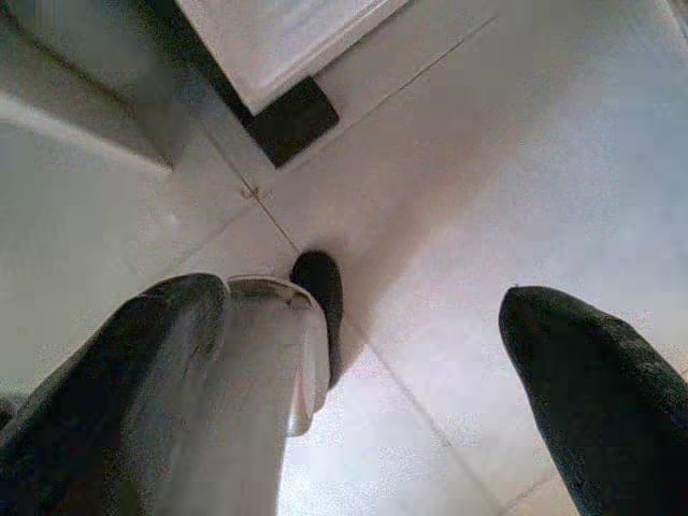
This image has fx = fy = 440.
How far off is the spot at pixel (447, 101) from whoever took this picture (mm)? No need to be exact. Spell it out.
Six hundred two millimetres
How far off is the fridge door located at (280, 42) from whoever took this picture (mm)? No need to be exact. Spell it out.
Five hundred twenty-one millimetres
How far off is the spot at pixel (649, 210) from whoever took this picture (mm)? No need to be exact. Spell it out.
Six hundred four millimetres
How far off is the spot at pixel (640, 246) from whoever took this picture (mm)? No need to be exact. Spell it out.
Six hundred eight millimetres
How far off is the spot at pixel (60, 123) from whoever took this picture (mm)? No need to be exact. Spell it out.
Four hundred ten millimetres
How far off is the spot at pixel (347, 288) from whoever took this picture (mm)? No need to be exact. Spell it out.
Six hundred twenty-seven millimetres
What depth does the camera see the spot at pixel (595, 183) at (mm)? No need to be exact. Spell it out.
Six hundred five millimetres
